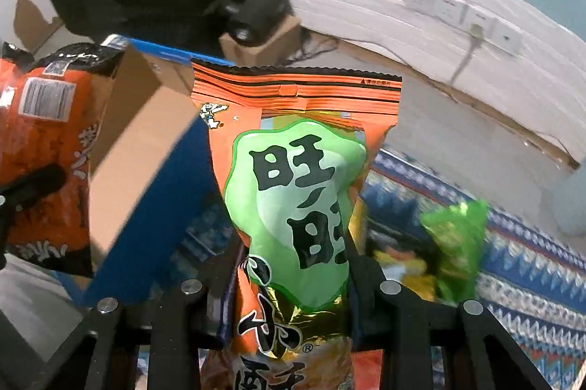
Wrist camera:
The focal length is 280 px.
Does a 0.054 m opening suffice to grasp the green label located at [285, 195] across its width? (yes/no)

Yes

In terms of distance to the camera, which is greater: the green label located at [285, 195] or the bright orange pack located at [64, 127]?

The bright orange pack

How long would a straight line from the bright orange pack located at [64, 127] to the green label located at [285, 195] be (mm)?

140 mm

